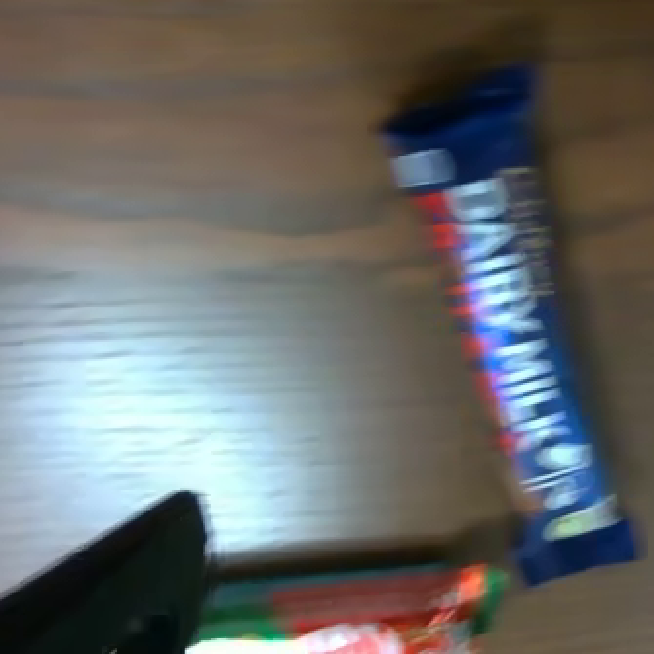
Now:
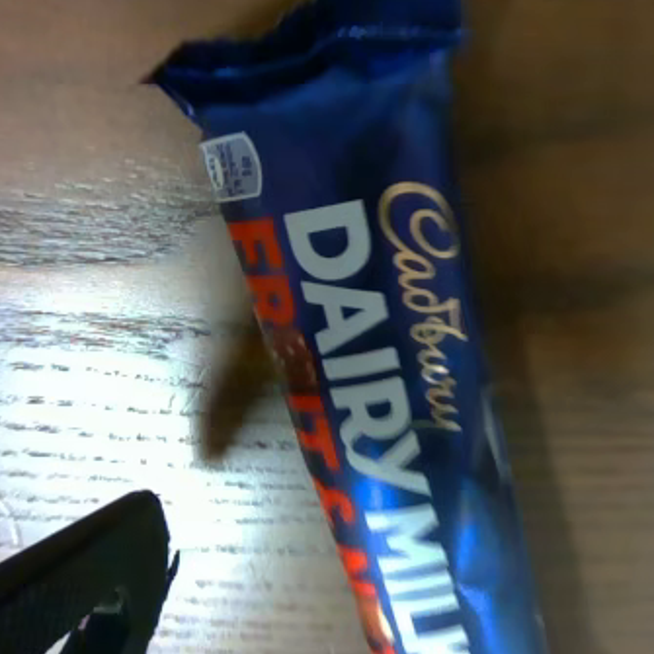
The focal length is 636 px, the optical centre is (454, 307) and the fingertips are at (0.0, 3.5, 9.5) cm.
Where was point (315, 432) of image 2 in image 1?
[461, 305]
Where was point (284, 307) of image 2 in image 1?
[446, 238]
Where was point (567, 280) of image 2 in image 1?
[593, 218]
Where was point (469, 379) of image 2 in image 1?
[554, 268]
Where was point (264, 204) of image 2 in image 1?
[439, 185]
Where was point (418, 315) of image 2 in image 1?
[524, 235]
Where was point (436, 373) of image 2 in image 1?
[537, 265]
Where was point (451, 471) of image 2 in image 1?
[553, 317]
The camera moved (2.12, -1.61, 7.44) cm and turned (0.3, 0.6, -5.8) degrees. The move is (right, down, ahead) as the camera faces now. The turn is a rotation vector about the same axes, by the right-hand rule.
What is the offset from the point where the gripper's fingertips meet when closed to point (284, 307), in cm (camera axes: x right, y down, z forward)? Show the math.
Match in image 1: (446, 238)
Lens distortion: small
Corrected for the turn = (446, 238) rotated by (-0.3, -0.6, 5.8) degrees = (446, 241)
Shift in x = 446 - 284 = 162 px
Pixels from centre = 446 - 454 = -8 px
Depth = (focal length * move right - pixels from centre * move ahead) / shift = (636 * 2.12 - (-8) * 7.44) / 162 = (1348.32 - (-59.52)) / 162 = 1407.84 / 162 = 8.7 cm
Right of the camera = (x - centre x) * depth / focal length = (284 - 454) * 8.7 / 636 = -2.3 cm
Down from the camera = (y - centre y) * depth / focal length = (307 - 307) * 8.7 / 636 = 0.0 cm
From the fingertips = (right, down, depth) - fingertips = (-2.3, 0.0, 8.7) - (0.0, 3.5, 9.5) = (-2.3, -3.5, -0.8) cm
Between the fingers? no
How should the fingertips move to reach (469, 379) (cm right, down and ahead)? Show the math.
Match in image 1: (554, 268)
Lens distortion: small
Corrected for the turn = (554, 268) rotated by (-0.3, -0.6, 5.8) degrees = (550, 281)
Shift in y = 281 - 379 = -98 px
Pixels from centre = 281 - 307 = -26 px
Depth = (focal length * move down - pixels from centre * move ahead) / shift = (636 * (-1.61) - (-26) * 7.44) / (-98) = (-1023.96 - (-193.44)) / (-98) = -830.52 / (-98) = 8.5 cm
Right of the camera = (x - centre x) * depth / focal length = (469 - 454) * 8.5 / 636 = 0.2 cm
Down from the camera = (y - centre y) * depth / focal length = (379 - 307) * 8.5 / 636 = 1.0 cm
From the fingertips = (right, down, depth) - fingertips = (0.2, 1.0, 8.5) - (0.0, 3.5, 9.5) = (0.2, -2.5, -1.0) cm
Between the fingers? no
